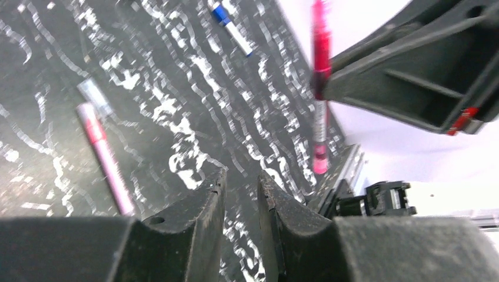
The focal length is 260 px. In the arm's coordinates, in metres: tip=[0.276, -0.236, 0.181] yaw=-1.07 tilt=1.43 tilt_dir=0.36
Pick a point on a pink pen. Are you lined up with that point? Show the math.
Pink pen: at (96, 134)
Spot straight below the gripper: (125, 215)
Error right in the image ≈ -0.048 m
Error up in the image ≈ 0.068 m
Image right, in the arm's axes = (cos(yaw), sin(yaw)) = (cos(-1.07), sin(-1.07)) = (0.480, -0.877)
Image up, in the arm's axes = (-sin(yaw), cos(yaw)) = (0.877, 0.480)
Move = error right * image right + error up * image up = -0.048 * (0.480, -0.877) + 0.068 * (0.877, 0.480) = (0.037, 0.075) m
Goal = tip + move = (0.276, -0.236) + (0.037, 0.075) = (0.313, -0.161) m
Distance to move = sqrt(0.037^2 + 0.075^2) = 0.084 m
Lined up (within 0.02 m)? 0.084 >= 0.02, so no
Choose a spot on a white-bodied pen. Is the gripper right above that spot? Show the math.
White-bodied pen: at (245, 45)
Spot straight below the gripper: (125, 215)
Error right in the image ≈ 0.150 m
Error up in the image ≈ 0.350 m
Image right, in the arm's axes = (cos(yaw), sin(yaw)) = (cos(-1.07), sin(-1.07)) = (0.480, -0.877)
Image up, in the arm's axes = (-sin(yaw), cos(yaw)) = (0.877, 0.480)
Move = error right * image right + error up * image up = 0.150 * (0.480, -0.877) + 0.350 * (0.877, 0.480) = (0.379, 0.036) m
Goal = tip + move = (0.276, -0.236) + (0.379, 0.036) = (0.655, -0.200) m
Distance to move = sqrt(0.379^2 + 0.036^2) = 0.381 m
Lined up (within 0.02 m)? 0.381 >= 0.02, so no
